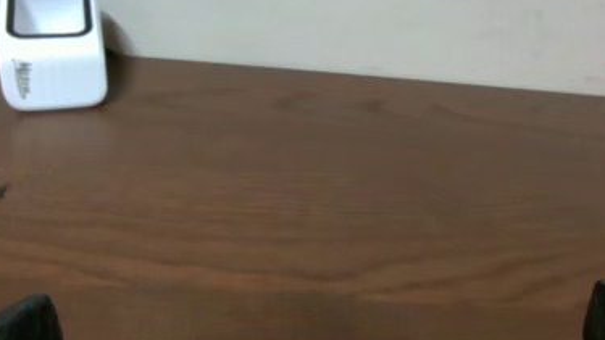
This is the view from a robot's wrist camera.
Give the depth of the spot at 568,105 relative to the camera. About 23.1 inches
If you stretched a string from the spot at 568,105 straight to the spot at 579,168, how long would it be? About 5.7 inches
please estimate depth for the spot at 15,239 About 13.3 inches
